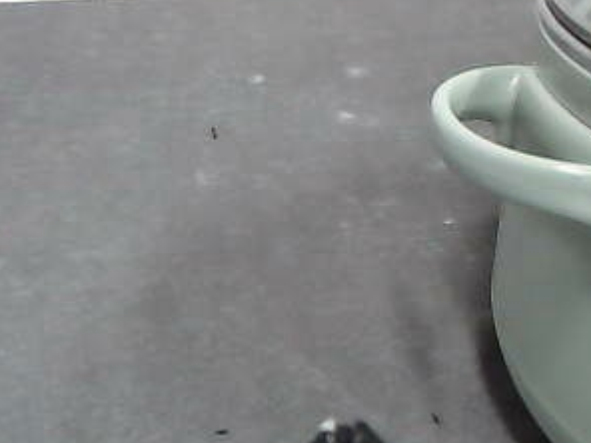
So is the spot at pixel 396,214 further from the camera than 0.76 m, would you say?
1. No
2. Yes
1. No
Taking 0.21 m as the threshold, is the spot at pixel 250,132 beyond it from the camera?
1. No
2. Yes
2. Yes
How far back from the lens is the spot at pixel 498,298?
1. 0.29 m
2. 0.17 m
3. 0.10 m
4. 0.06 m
1. 0.29 m
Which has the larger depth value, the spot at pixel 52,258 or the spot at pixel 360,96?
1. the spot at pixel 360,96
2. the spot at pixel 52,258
1. the spot at pixel 360,96
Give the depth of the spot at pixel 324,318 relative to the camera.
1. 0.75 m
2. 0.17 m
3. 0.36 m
3. 0.36 m
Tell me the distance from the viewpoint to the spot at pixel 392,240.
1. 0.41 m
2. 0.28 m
1. 0.41 m
